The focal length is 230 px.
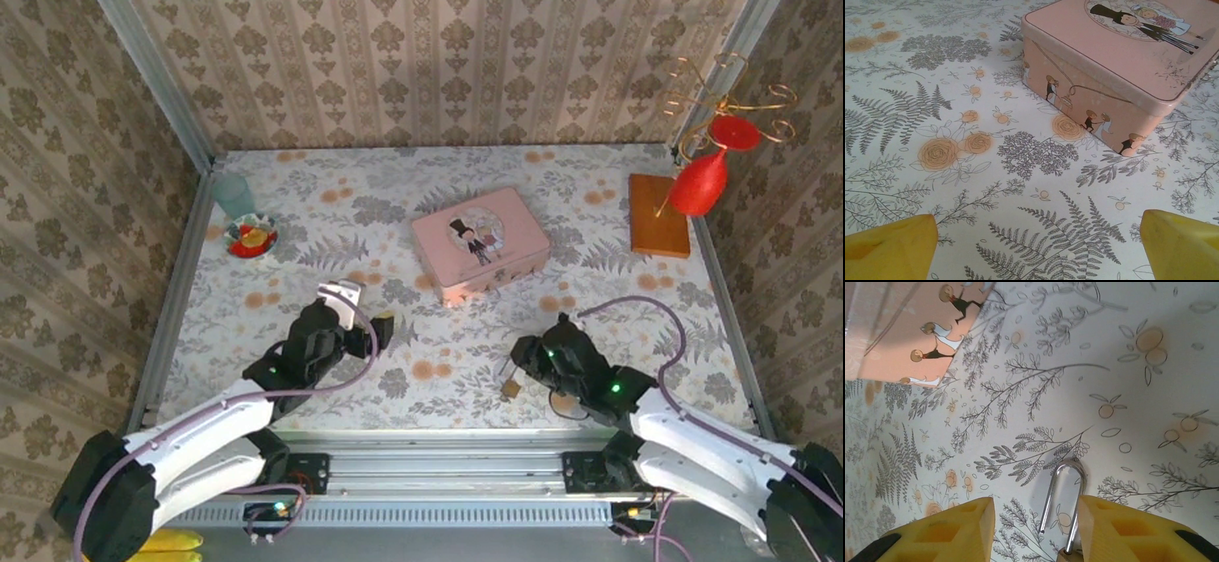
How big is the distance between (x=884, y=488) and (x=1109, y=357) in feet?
1.142

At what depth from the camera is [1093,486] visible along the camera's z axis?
0.134 meters

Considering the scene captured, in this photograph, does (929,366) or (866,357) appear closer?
(866,357)

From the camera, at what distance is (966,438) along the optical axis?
20.8 centimetres

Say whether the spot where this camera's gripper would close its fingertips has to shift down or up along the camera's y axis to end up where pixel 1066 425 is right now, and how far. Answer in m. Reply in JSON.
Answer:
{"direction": "up", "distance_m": 0.033}

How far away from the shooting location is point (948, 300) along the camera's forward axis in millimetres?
175

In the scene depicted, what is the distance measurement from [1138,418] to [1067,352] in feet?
0.195

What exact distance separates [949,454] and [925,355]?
0.095 meters

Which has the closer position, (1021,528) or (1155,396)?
(1155,396)

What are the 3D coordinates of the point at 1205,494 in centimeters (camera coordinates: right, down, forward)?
(7.7, 3.3, 10.1)

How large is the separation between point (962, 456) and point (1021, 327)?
0.409 feet

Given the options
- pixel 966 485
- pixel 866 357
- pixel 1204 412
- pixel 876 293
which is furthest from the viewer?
pixel 966 485

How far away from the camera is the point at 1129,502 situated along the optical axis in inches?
4.76

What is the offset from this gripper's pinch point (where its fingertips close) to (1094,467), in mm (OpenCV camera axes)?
(35, -9, 40)

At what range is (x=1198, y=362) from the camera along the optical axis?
0.103m

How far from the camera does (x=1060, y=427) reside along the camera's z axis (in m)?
0.148

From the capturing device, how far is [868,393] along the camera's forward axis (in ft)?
1.202

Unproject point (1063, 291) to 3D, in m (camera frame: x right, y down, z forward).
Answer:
(0.020, -0.085, 0.147)

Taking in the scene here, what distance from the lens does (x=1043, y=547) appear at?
0.154 metres

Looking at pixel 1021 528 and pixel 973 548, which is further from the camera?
pixel 1021 528

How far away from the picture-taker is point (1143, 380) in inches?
4.62

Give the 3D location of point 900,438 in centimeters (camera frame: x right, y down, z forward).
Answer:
(-17.2, 2.2, 29.2)

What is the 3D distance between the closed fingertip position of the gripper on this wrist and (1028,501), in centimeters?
7.3

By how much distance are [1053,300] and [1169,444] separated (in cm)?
11.4

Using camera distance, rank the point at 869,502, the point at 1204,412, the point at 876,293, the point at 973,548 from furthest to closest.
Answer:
1. the point at 869,502
2. the point at 876,293
3. the point at 1204,412
4. the point at 973,548

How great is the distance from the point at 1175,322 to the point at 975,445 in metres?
0.165

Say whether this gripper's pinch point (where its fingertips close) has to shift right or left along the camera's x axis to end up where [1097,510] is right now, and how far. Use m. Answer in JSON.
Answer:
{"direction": "right", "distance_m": 0.020}
